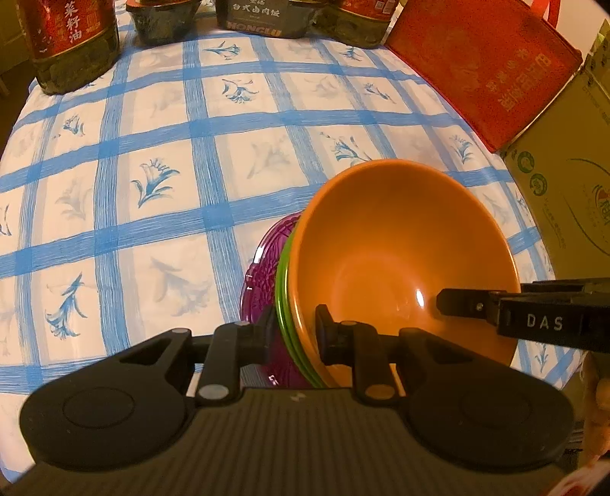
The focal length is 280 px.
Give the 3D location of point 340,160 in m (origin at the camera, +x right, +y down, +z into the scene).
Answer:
(0.050, -0.095, 0.319)

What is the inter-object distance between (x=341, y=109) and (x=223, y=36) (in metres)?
0.249

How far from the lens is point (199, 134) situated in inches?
11.46

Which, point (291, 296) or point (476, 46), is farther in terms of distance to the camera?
point (476, 46)

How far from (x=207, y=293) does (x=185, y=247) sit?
46 millimetres

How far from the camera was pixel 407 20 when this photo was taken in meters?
0.404

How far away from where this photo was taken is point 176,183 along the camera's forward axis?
0.863 feet

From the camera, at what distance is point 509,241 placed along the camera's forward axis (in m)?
0.344

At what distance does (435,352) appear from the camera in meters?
0.076

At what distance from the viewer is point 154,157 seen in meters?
0.268

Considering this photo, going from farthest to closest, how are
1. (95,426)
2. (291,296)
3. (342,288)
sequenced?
1. (342,288)
2. (291,296)
3. (95,426)

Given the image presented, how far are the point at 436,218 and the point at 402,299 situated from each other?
0.202 feet

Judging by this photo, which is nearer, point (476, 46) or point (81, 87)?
point (81, 87)

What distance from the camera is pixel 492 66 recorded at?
33.0 centimetres

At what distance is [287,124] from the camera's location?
12.71 inches

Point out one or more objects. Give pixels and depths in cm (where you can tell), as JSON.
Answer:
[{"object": "orange bowl", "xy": [400, 260], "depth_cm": 19.5}, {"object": "green plates", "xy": [284, 289], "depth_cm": 12.1}, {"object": "purple glass dish", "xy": [263, 275]}, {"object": "red bag", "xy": [480, 64], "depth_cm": 34.8}, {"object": "cardboard box", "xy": [564, 183]}, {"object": "checked tablecloth", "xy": [152, 160], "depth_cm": 26.6}]

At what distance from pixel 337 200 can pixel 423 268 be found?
9.2 centimetres

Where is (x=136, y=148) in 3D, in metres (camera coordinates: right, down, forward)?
(-0.179, -0.104, 0.268)
